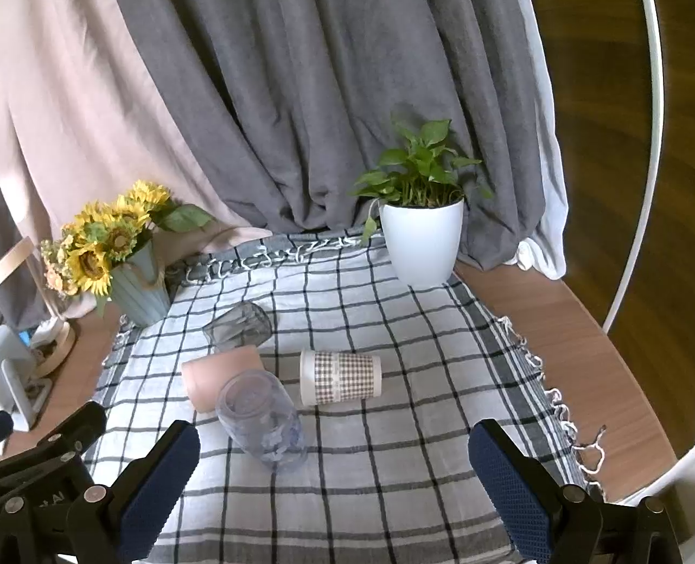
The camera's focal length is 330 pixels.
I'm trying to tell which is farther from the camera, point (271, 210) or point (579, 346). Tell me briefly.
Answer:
That would be point (271, 210).
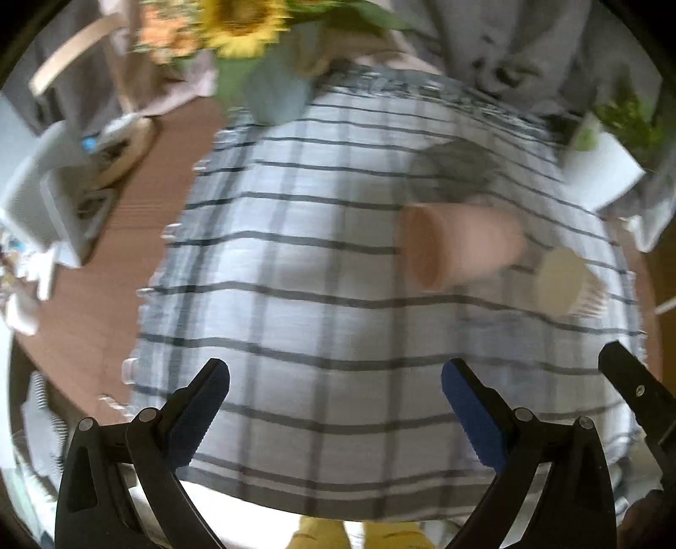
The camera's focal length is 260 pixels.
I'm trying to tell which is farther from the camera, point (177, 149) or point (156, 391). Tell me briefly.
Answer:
That would be point (177, 149).
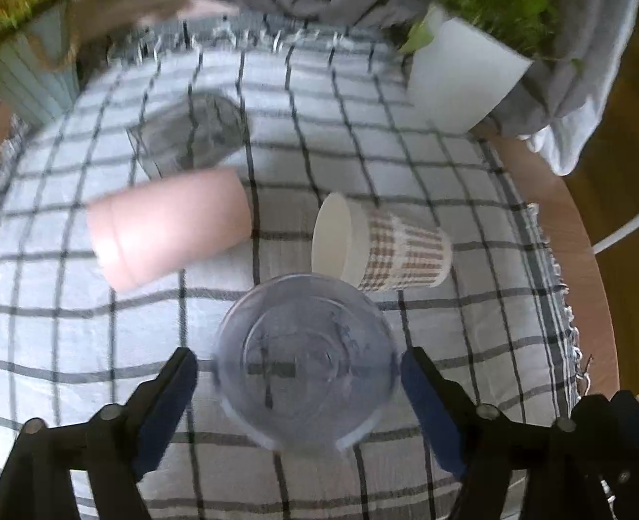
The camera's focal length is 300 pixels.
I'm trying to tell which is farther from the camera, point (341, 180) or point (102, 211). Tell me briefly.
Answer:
That would be point (341, 180).
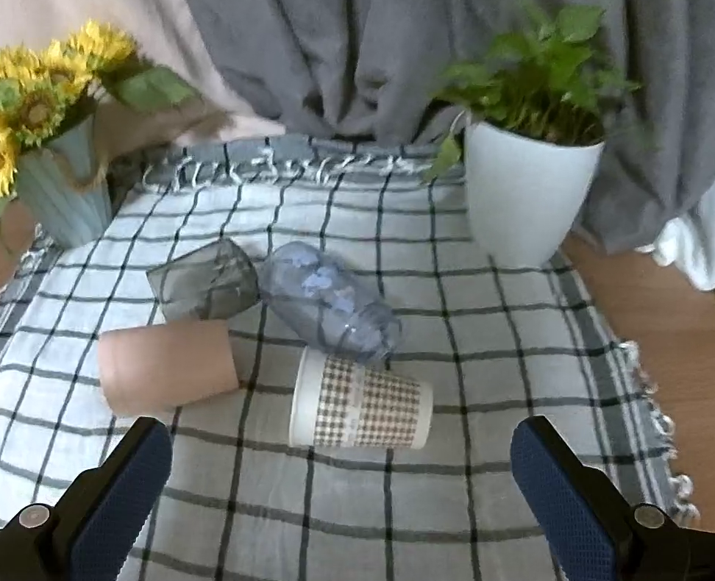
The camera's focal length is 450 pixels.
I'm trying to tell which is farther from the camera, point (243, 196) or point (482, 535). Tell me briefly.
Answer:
That would be point (243, 196).
